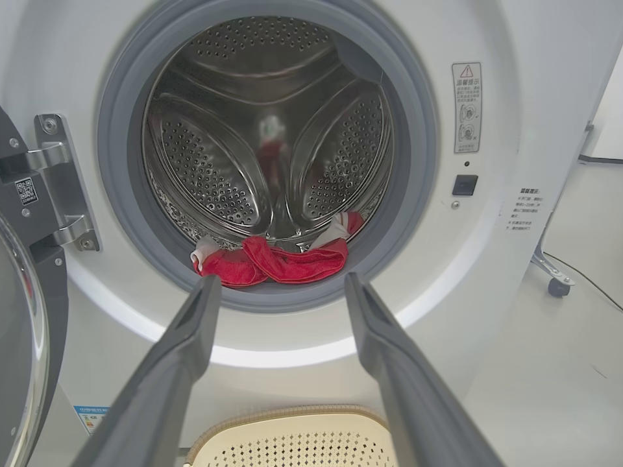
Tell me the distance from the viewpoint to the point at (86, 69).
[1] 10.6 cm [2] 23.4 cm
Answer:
[2] 23.4 cm
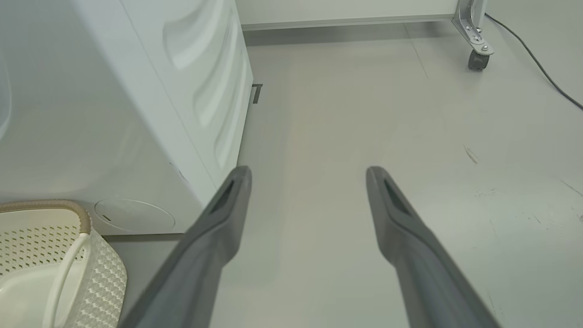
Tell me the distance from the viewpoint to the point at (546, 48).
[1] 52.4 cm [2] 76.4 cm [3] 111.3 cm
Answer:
[2] 76.4 cm
